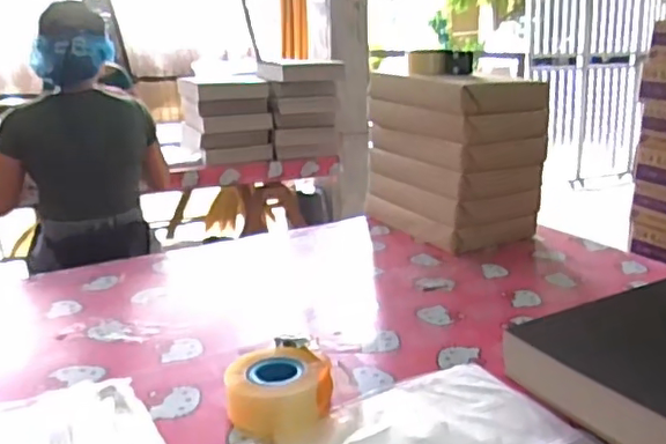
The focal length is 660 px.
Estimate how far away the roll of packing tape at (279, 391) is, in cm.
84.1
